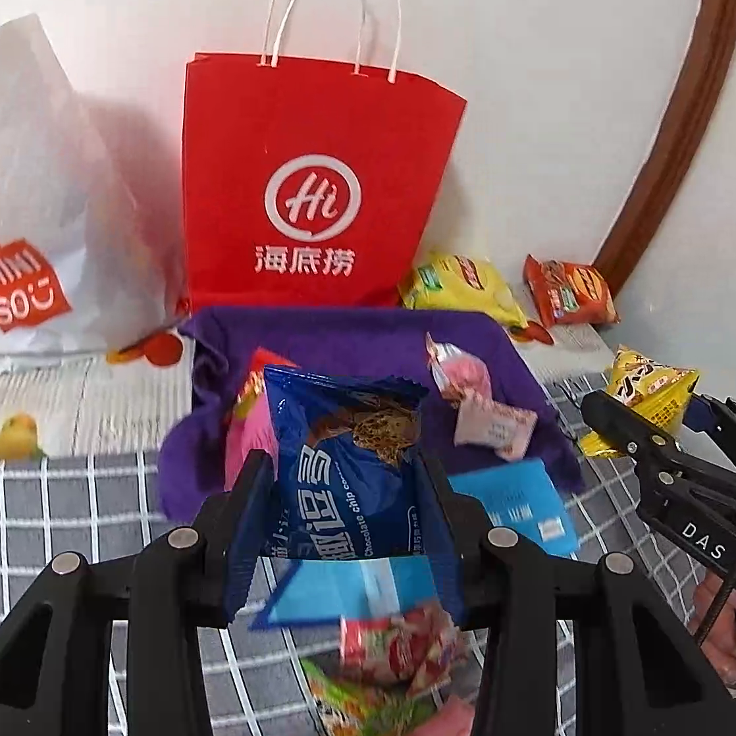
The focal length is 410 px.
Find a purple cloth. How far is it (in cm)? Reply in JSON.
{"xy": [335, 341], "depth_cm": 42.5}
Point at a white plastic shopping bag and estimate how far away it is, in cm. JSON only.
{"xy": [24, 246], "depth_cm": 23.3}
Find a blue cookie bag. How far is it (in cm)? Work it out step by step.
Location: (346, 436)
Edges: (340, 559), (346, 377)
Span in the image = √((346 - 340)² + (559 - 377)²) = 182 px
Real span ≈ 5.5 cm
Depth = focal length × real span / span in the image = 410 × 5.5 / 182 = 12.4 cm
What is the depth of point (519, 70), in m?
0.356
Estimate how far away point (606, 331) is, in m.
0.664
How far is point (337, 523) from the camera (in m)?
0.106
